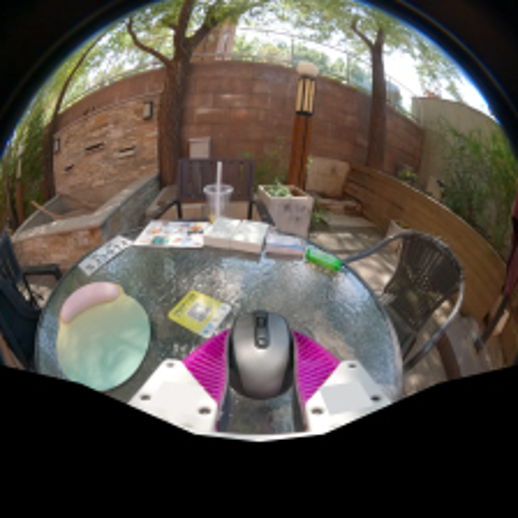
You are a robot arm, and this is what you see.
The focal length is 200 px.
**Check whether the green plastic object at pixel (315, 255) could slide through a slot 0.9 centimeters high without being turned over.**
No.

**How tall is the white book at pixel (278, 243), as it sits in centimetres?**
As it sits, the white book at pixel (278, 243) is 2.0 centimeters tall.

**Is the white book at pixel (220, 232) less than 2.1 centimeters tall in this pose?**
No.

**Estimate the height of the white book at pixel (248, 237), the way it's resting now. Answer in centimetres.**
The white book at pixel (248, 237) rises 3.0 centimeters from the table.

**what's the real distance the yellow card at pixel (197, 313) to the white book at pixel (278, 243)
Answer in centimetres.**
The real-world distance between the yellow card at pixel (197, 313) and the white book at pixel (278, 243) is approximately 27.7 centimeters.

